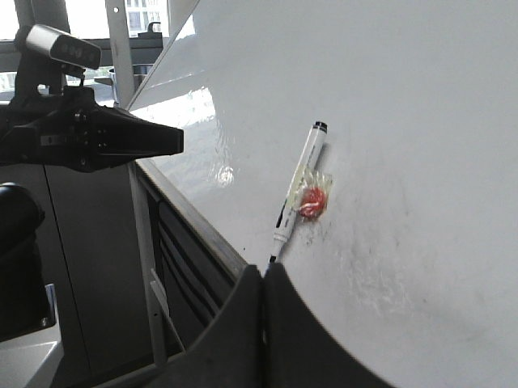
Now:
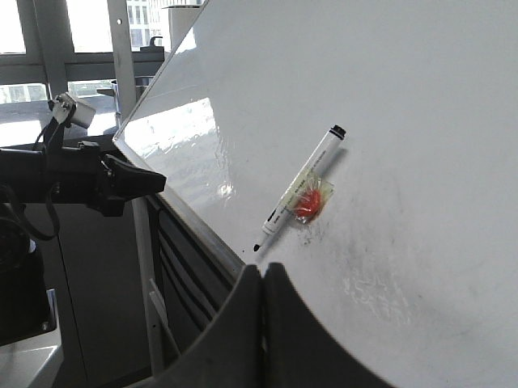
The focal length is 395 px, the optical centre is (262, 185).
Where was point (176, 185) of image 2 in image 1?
[176, 180]
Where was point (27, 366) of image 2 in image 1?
[26, 362]
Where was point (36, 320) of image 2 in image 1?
[35, 316]
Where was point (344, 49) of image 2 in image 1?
[348, 42]
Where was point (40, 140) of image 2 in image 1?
moved
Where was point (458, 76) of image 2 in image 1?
[466, 73]
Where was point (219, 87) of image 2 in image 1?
[220, 78]
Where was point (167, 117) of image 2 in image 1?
[167, 108]
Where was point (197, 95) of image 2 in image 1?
[198, 86]
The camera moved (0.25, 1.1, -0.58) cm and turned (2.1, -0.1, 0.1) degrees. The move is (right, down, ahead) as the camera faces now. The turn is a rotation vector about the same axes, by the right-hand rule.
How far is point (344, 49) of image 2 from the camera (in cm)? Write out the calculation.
Same point in image 1: (348, 42)
Lens distortion: small
Corrected for the turn = (348, 42) rotated by (-2.1, 0.1, -0.1) degrees = (347, 58)
Parallax in y = 58 - 49 = 9 px, too small to triangulate
Depth by eye ≈ 43.7 cm
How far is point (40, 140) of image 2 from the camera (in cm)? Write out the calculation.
Same point in image 1: it moved, so can't triangulate
Depth by eye ≈ 43.3 cm
